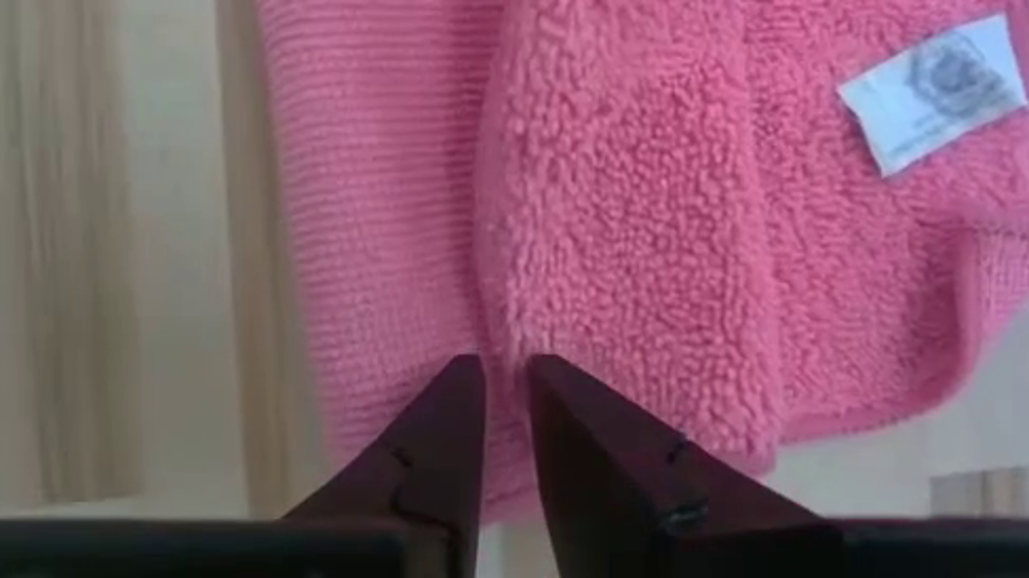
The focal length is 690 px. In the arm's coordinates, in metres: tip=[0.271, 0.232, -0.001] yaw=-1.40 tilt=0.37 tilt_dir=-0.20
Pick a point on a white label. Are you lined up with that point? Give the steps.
White label: at (947, 87)
Spot straight below the gripper: (491, 364)
Offset right in the image ≈ 0.094 m
Offset up in the image ≈ 0.054 m
Image right, in the arm's axes = (cos(yaw), sin(yaw)) = (cos(-1.40), sin(-1.40)) = (0.170, -0.985)
Image up, in the arm's axes = (-sin(yaw), cos(yaw)) = (0.985, 0.170)
Move = offset right × image right + offset up × image up = 0.094 × (0.170, -0.985) + 0.054 × (0.985, 0.170) = (0.069, -0.083) m
New position = tip + move = (0.271, 0.232) + (0.069, -0.083) = (0.340, 0.149) m
Distance to move = √(0.069² + (-0.083)²) = 0.108 m
Lined up (within 0.02 m)? 0.108 ≥ 0.02, so no
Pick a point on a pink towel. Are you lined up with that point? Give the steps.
Pink towel: at (642, 222)
Spot straight below the gripper: (491, 364)
Offset right in the image ≈ 0.025 m
Offset up in the image ≈ 0.025 m
Image right, in the arm's axes = (cos(yaw), sin(yaw)) = (cos(-1.40), sin(-1.40)) = (0.170, -0.985)
Image up, in the arm's axes = (-sin(yaw), cos(yaw)) = (0.985, 0.170)
Move = offset right × image right + offset up × image up = 0.025 × (0.170, -0.985) + 0.025 × (0.985, 0.170) = (0.029, -0.020) m
New position = tip + move = (0.271, 0.232) + (0.029, -0.020) = (0.300, 0.212) m
Distance to move = √(0.029² + (-0.020)²) = 0.035 m
Lined up (within 0.02 m)? 0.035 ≥ 0.02, so no
